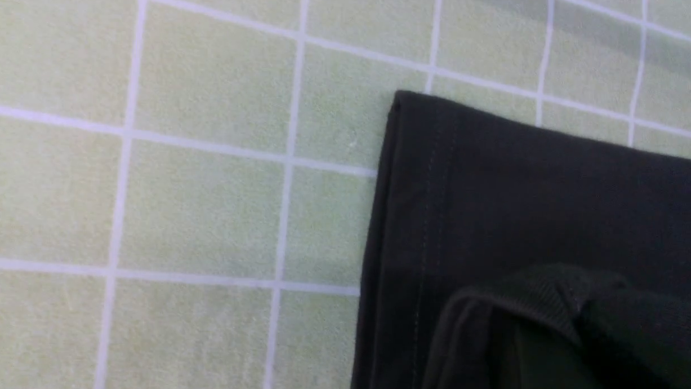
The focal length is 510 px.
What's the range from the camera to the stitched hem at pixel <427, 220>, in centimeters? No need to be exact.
approx. 17 cm
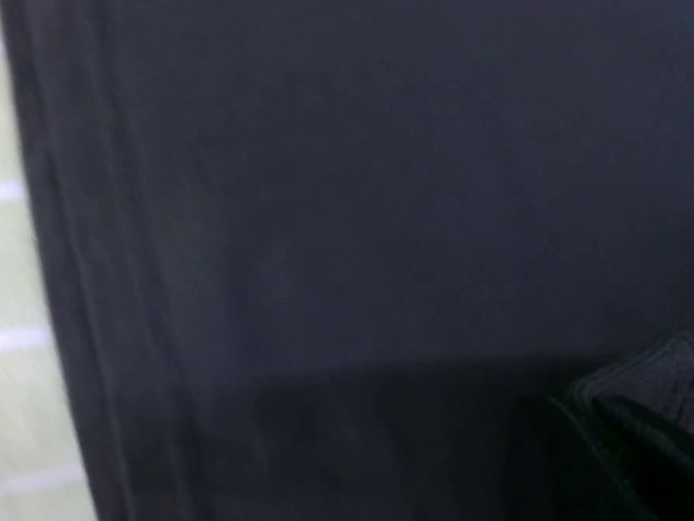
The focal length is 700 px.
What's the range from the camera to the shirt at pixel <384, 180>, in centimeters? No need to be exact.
approx. 23 cm
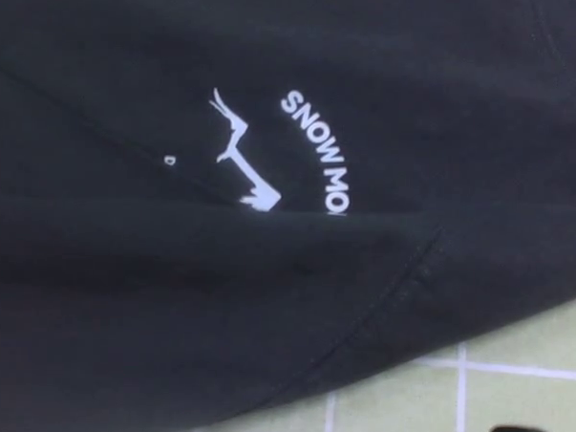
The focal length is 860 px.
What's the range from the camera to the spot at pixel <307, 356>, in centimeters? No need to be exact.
approx. 32 cm
